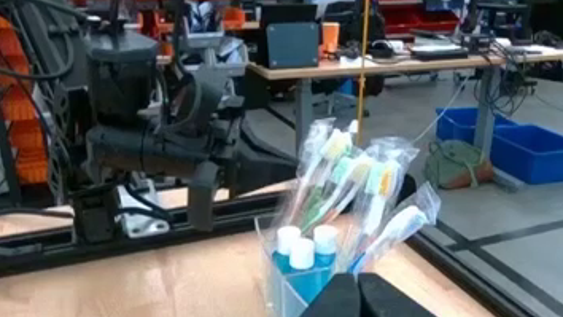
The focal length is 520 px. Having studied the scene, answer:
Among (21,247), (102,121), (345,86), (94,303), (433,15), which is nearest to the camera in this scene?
(102,121)

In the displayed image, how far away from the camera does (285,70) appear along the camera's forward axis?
220.5 cm

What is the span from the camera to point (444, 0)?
479.4 cm

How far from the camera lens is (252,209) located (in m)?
0.72

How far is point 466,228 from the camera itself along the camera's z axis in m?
2.47

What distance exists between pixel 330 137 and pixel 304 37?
6.045 ft

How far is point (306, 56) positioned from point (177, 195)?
1.59 metres

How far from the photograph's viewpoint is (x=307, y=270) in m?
0.45

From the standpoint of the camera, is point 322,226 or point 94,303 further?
point 94,303

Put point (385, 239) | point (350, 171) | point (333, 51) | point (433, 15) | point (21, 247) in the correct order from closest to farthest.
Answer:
point (385, 239) < point (350, 171) < point (21, 247) < point (333, 51) < point (433, 15)

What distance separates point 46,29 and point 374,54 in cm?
206.7

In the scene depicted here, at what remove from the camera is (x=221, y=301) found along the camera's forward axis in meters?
0.54

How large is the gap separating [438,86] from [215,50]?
336.6cm

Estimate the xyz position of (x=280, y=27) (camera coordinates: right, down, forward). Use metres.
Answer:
(-0.001, -0.534, 2.194)

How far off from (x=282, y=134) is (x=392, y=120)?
91.1 centimetres

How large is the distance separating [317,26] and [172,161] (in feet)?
6.15

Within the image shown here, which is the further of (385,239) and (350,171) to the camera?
(350,171)

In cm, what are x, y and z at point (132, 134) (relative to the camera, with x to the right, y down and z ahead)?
(-13.8, -2.1, 49.2)

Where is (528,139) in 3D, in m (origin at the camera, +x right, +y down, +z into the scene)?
(1.546, -0.118, 3.172)

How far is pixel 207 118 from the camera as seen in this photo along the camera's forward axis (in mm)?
487

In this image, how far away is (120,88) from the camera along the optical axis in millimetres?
471

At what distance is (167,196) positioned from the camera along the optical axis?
2.533ft
